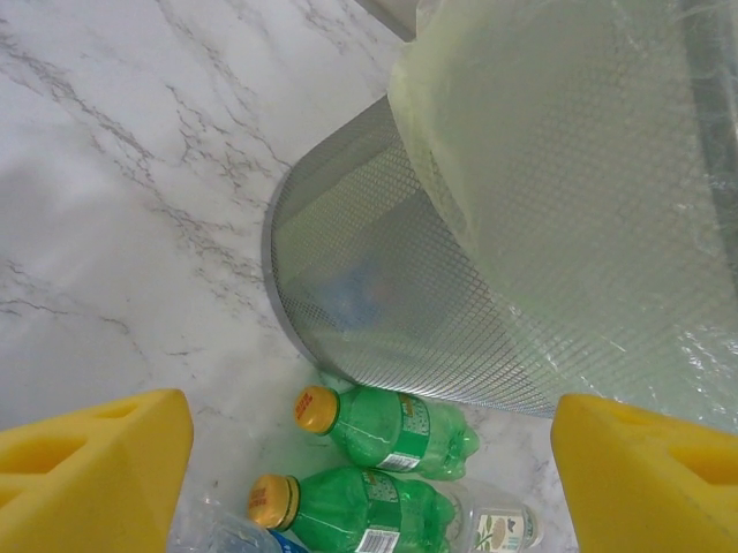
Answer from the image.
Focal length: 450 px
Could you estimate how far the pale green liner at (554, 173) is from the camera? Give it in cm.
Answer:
13.5 cm, roughly.
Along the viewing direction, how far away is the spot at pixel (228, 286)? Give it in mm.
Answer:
Maybe 315 mm.
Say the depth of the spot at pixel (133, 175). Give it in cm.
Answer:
I'd estimate 28.3 cm.
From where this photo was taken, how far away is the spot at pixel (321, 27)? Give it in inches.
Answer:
15.9 in.
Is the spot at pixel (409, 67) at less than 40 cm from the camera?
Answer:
yes
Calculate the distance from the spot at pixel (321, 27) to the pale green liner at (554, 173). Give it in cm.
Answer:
About 34.5 cm, straight-line.
